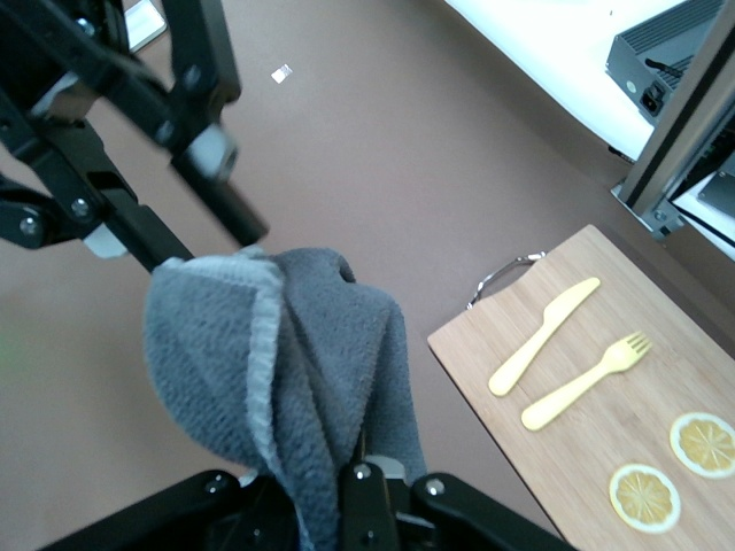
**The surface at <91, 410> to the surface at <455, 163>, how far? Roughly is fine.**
60 cm.

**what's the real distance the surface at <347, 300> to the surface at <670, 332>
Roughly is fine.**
46 cm.

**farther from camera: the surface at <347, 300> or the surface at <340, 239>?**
The surface at <340, 239>.

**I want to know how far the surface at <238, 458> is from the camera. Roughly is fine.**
12 cm.

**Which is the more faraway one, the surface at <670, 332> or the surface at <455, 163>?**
The surface at <455, 163>.

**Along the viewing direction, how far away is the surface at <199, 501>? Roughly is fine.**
10 cm.

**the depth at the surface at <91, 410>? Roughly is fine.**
60 cm.

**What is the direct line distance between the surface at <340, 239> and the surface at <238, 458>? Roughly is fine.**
50 cm.

